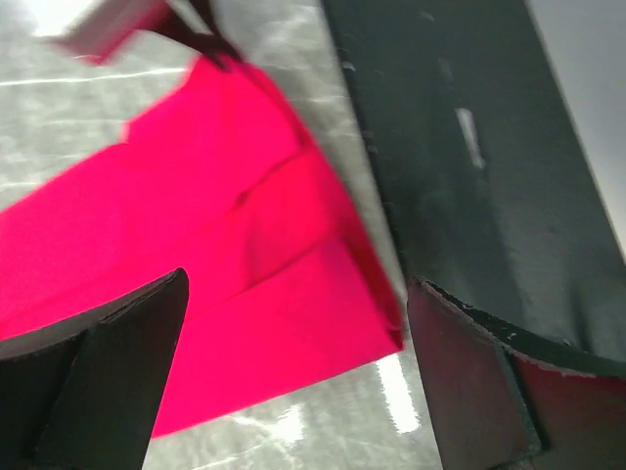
Query: How far must I push the gripper forward so the fingertips line up with the red cloth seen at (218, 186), in millimeters?
Result: 143 millimeters
Query: How big is the sideways gap from the hand to the red cloth, and which way, in millimeters?
Result: left 70 millimeters
